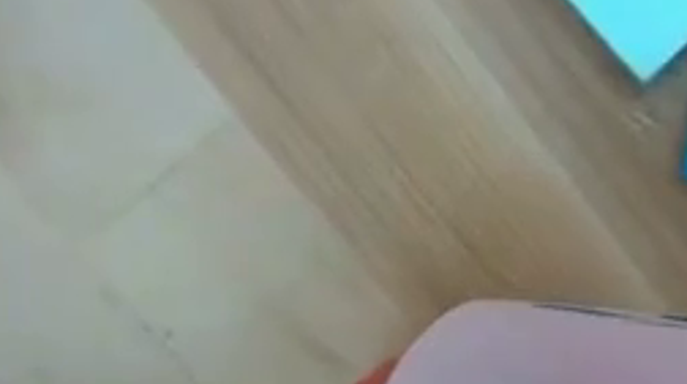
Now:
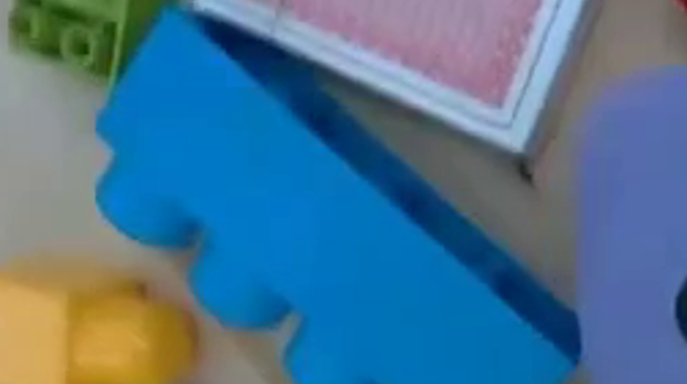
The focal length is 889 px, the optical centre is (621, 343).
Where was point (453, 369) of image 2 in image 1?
out of view
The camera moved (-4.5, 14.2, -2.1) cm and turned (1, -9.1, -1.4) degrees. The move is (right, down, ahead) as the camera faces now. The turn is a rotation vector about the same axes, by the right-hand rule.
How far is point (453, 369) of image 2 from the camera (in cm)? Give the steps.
Match in image 1: out of view, so can't triangulate
Depth by eye ≈ 21.5 cm
